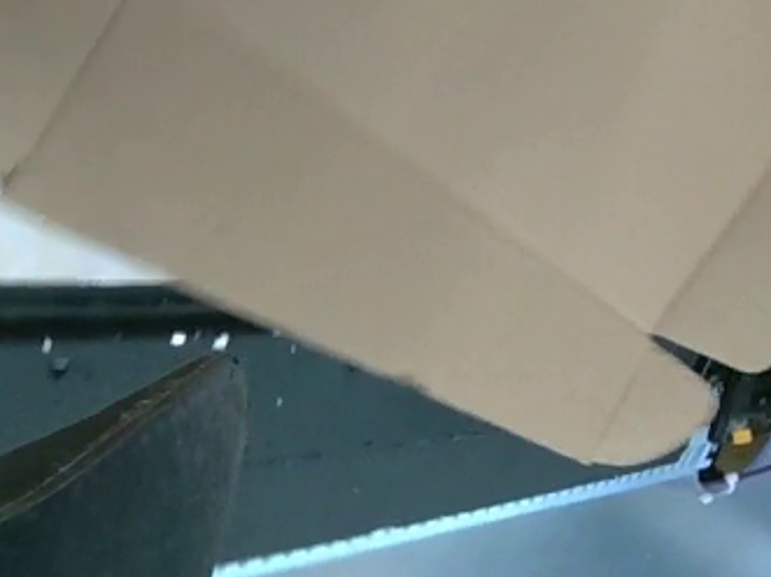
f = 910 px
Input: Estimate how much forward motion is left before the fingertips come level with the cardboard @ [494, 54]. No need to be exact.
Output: About 15 centimeters.
